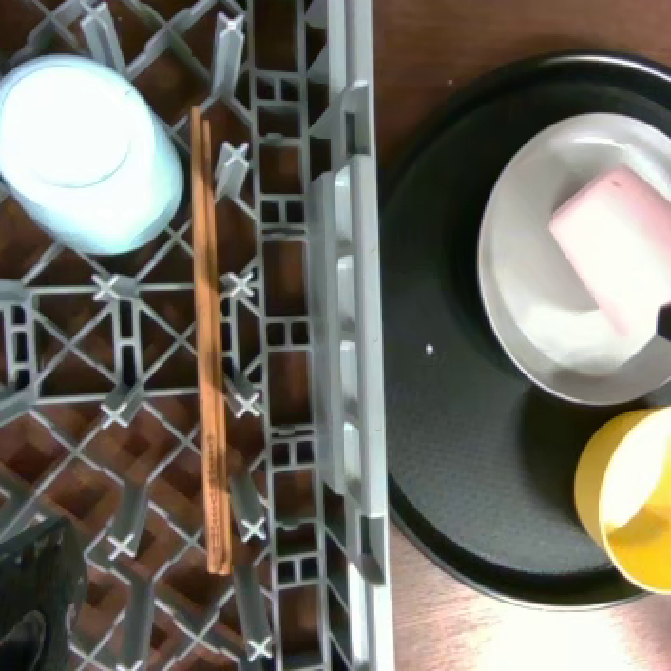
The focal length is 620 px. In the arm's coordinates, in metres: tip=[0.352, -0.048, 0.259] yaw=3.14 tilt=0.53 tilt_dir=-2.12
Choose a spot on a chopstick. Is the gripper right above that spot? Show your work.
Chopstick: at (210, 375)
Going straight down, the gripper lands at: (252, 391)
Error right in the picture ≈ -0.021 m
Error up in the picture ≈ 0.009 m
Picture right, in the arm's axes = (cos(yaw), sin(yaw)) = (cos(3.14), sin(3.14)) = (-1.000, 0.002)
Picture up, in the arm's axes = (-sin(yaw), cos(yaw)) = (-0.002, -1.000)
Move = error right · picture right + error up · picture up = -0.021 · (-1.000, 0.002) + 0.009 · (-0.002, -1.000) = (0.021, -0.009) m
Target = tip + move = (0.352, -0.048) + (0.021, -0.009) = (0.373, -0.057) m
Length of the move = √(0.021² + (-0.009)²) = 0.023 m
Lined up (within 0.02 m)? 0.023 ≥ 0.02, so no
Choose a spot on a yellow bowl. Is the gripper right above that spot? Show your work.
Yellow bowl: at (666, 464)
Going straight down, the gripper lands at: (252, 391)
Error right in the picture ≈ 0.291 m
Error up in the picture ≈ -0.062 m
Picture right, in the arm's axes = (cos(yaw), sin(yaw)) = (cos(3.14), sin(3.14)) = (-1.000, 0.002)
Picture up, in the arm's axes = (-sin(yaw), cos(yaw)) = (-0.002, -1.000)
Move = error right · picture right + error up · picture up = 0.291 · (-1.000, 0.002) + (-0.062) · (-0.002, -1.000) = (-0.291, 0.063) m
Target = tip + move = (0.352, -0.048) + (-0.291, 0.063) = (0.061, 0.015) m
Length of the move = √((-0.291)² + 0.063²) = 0.298 m
Lined up (within 0.02 m)? 0.298 ≥ 0.02, so no
